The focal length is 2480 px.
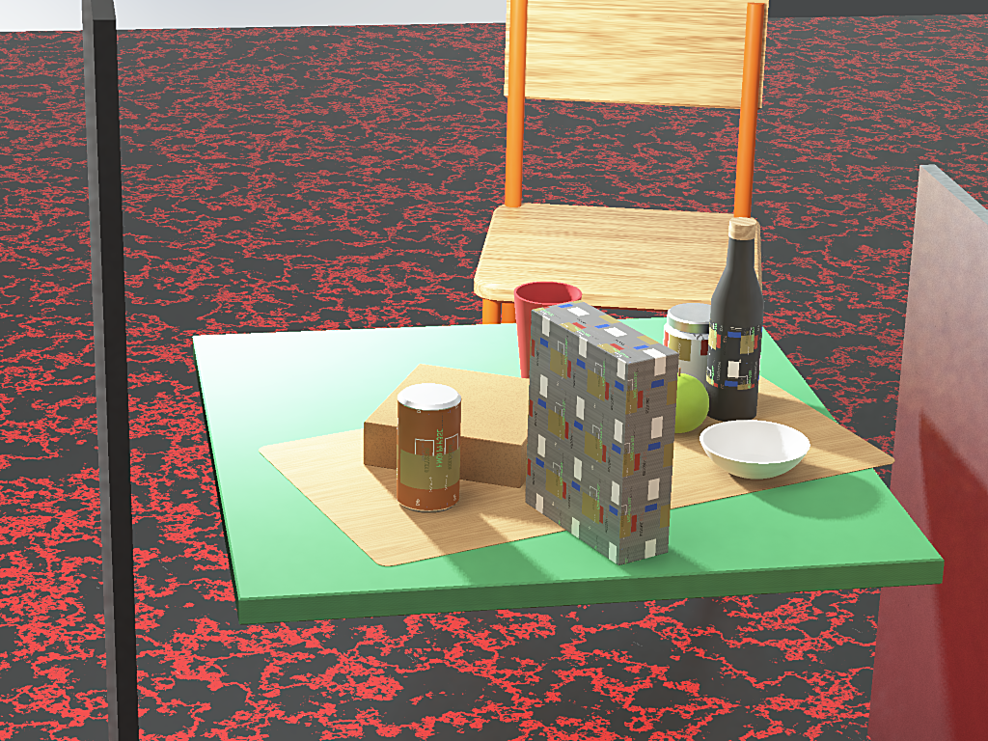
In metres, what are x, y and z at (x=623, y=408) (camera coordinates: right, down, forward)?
(0.126, 0.037, 2.415)

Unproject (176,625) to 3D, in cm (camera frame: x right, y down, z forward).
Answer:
(-47.3, 38.0, 368.9)

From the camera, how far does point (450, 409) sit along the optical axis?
8.334ft

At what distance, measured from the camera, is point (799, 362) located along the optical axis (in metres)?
4.756

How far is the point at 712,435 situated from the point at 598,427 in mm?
298

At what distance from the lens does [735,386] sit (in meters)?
2.809

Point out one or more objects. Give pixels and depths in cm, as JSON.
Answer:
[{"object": "box", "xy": [601, 430], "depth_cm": 245.6}, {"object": "can", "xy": [428, 448], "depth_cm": 254.7}]

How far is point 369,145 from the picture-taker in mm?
6037

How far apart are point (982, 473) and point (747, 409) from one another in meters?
0.338

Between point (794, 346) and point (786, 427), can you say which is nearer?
point (786, 427)

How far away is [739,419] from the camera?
2825 millimetres

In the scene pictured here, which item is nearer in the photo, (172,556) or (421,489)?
(421,489)

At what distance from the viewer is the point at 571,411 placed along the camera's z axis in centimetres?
249.7

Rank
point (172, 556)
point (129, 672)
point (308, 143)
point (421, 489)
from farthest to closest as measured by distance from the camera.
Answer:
point (308, 143) > point (172, 556) > point (421, 489) > point (129, 672)

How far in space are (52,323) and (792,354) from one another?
1443 millimetres

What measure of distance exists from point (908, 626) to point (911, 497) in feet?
0.572

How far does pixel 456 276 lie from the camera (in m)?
5.165

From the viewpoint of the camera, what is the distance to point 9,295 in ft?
16.371
